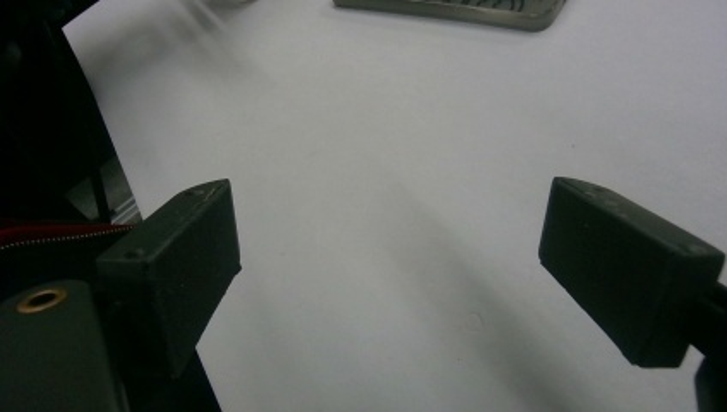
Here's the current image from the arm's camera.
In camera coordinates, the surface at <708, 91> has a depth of 0.155 m.
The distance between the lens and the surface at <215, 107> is 0.267 m.
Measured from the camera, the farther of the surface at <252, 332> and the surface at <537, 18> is the surface at <537, 18>.
